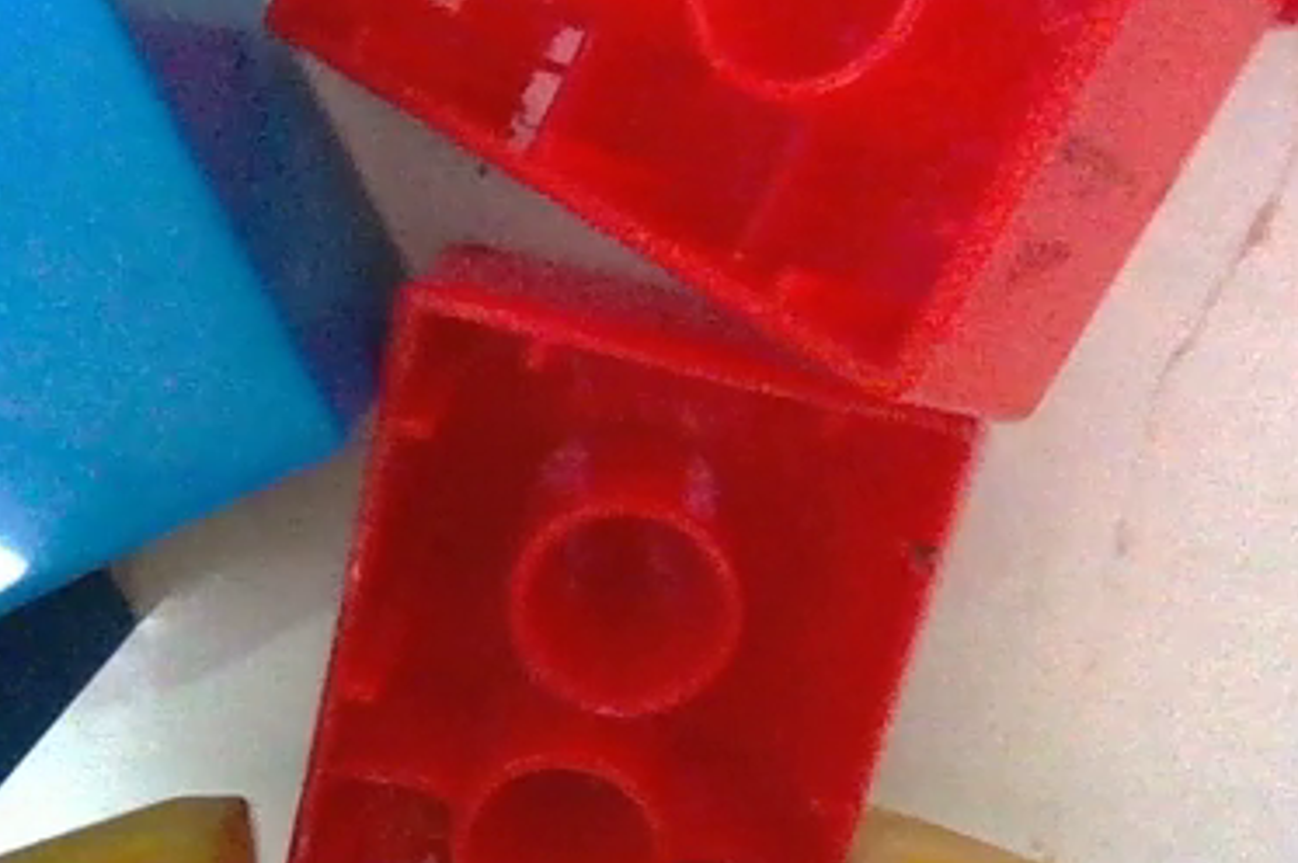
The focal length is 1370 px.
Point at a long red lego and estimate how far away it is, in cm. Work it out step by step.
Position in the image: (600, 729)
Opposite edges: (317, 725), (844, 857)
Size in the image = √((844 − 317)² + (857 − 725)²) = 543 px
True size ≈ 3.2 cm
Distance = focal length × true size ÷ size in the image = 1370 × 3.2 ÷ 543 = 8.1 cm
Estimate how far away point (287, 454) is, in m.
0.068
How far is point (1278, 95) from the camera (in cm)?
8.8
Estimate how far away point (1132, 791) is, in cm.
10.0
